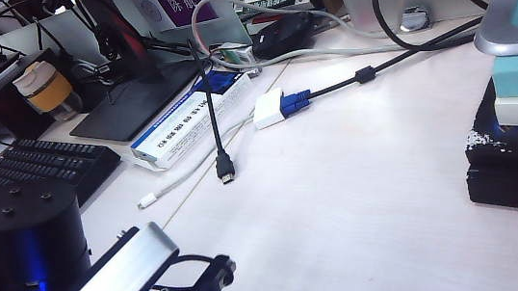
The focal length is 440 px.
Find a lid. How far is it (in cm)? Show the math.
Location: (38, 73)
Endpoints: (19, 92), (48, 63)
Size in the image = sqrt((48 - 19)^2 + (92 - 63)^2) = 41 px
Physical size: about 8.0 cm
Depth = focal length * physical size / size in the image = 440 * 8.0 / 41 = 85.9 cm
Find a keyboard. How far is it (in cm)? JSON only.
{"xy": [81, 165], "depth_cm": 64.9}
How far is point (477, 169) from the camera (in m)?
0.325
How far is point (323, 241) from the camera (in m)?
0.383
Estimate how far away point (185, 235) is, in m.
0.479
